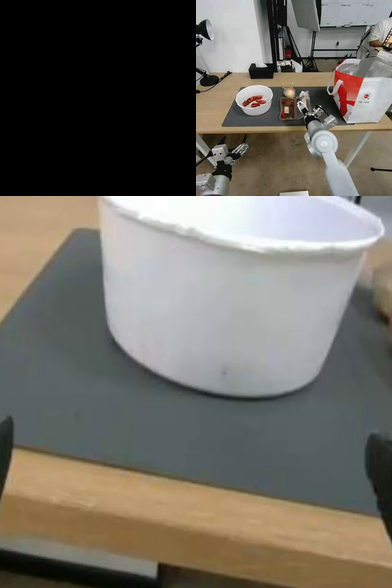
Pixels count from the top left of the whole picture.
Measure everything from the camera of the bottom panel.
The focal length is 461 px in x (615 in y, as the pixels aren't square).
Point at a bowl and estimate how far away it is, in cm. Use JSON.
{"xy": [228, 304], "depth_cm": 29.3}
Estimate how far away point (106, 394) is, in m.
0.327
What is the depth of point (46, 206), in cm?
66.6
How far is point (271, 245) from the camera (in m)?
0.268
